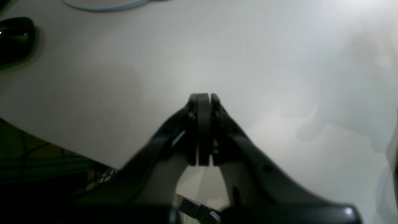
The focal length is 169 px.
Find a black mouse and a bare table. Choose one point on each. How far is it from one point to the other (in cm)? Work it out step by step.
Black mouse: at (15, 40), depth: about 24.2 cm
Bare table: at (248, 62), depth: about 21.2 cm
Gap across the image: about 33.6 cm
Depth gap = 24.2 - 21.2 = 3.0 cm
Distance = sqrt(gap across the image^2 + depth gap^2) = sqrt(33.6^2 + 3.0^2) = 33.7 cm
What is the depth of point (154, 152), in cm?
6.9
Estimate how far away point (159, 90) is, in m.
0.21
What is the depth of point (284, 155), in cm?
18.4
